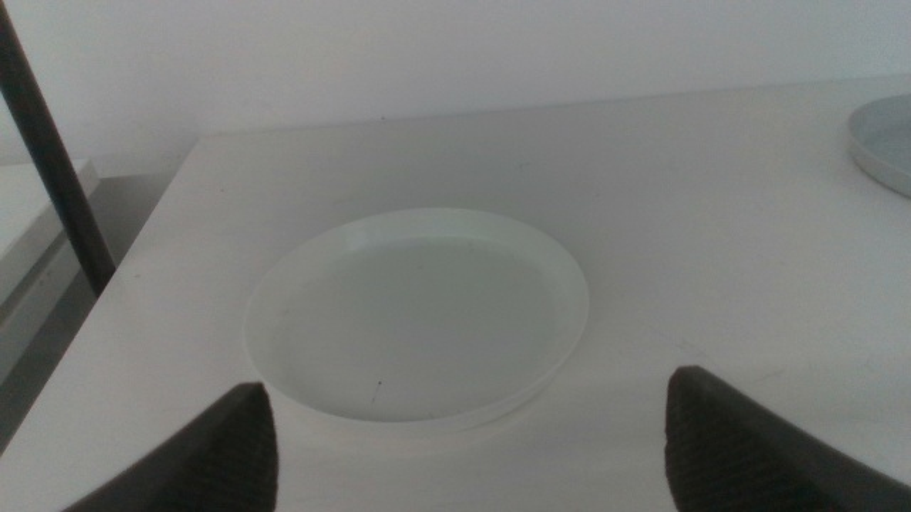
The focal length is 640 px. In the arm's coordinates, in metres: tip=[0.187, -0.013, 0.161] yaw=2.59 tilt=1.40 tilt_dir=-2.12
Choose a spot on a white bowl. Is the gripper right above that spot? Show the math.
White bowl: pixel (414, 313)
Spot straight below the gripper: below the picture
Gap right in the picture ≈ -0.032 m
Gap up in the picture ≈ 0.212 m
Picture right, in the arm's axes = (cos(yaw), sin(yaw)) = (cos(2.59), sin(2.59)) = (-0.852, 0.524)
Picture up, in the arm's axes = (-sin(yaw), cos(yaw)) = (-0.524, -0.852)
Move = gap right × picture right + gap up × picture up = -0.032 × (-0.852, 0.524) + 0.212 × (-0.524, -0.852) = (-0.084, -0.197) m
Goal = tip + move = (0.187, -0.013) + (-0.084, -0.197) = (0.103, -0.210) m
Distance to move = √((-0.084)² + (-0.197)²) = 0.214 m
Lined up (within 0.02 m)? 0.214 ≥ 0.02, so no
